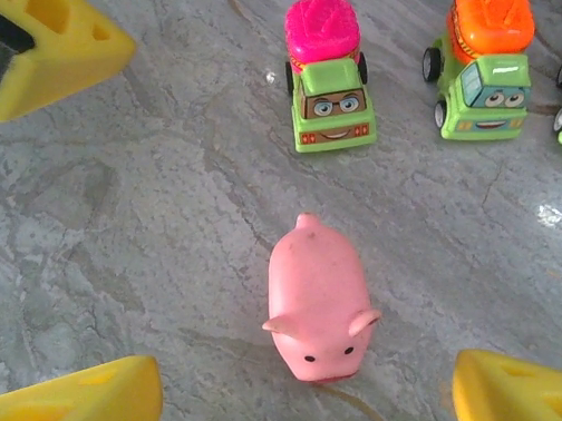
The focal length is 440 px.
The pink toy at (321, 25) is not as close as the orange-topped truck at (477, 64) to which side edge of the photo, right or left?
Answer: right
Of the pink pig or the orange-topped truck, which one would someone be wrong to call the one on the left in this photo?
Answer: the orange-topped truck
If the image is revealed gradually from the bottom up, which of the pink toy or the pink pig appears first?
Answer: the pink pig
